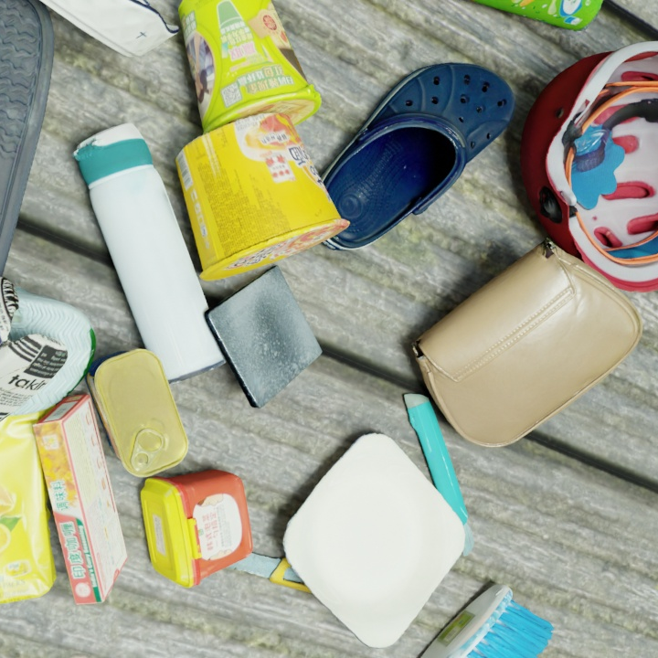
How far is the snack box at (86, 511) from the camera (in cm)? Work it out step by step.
Edge pixels: (59, 401), (104, 599)
Real size across the view: about 16.9 cm
Apparent size = sqrt((104 - 59)^2 + (599 - 401)^2) = 203 px
Focal length: about 840 px
Depth = focal length * real size / apparent size = 840 * 16.9 / 203 = 69.9 cm
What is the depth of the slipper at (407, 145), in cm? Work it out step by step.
Edge pixels: (492, 71), (325, 245)
Real size across the view: about 23.1 cm
Apparent size = sqrt((492 - 325)^2 + (245 - 71)^2) = 241 px
Depth = focal length * real size / apparent size = 840 * 23.1 / 241 = 80.5 cm
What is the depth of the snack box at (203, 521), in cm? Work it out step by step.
Edge pixels: (194, 472), (194, 585)
Real size across the view: about 10.0 cm
Apparent size = 585 - 472 = 113 px
Depth = focal length * real size / apparent size = 840 * 10.0 / 113 = 74.3 cm
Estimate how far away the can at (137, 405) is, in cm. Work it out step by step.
Edge pixels: (116, 354), (161, 472)
Real size across the view: about 10.8 cm
Apparent size = sqrt((161 - 116)^2 + (472 - 354)^2) = 126 px
Depth = focal length * real size / apparent size = 840 * 10.8 / 126 = 72.0 cm
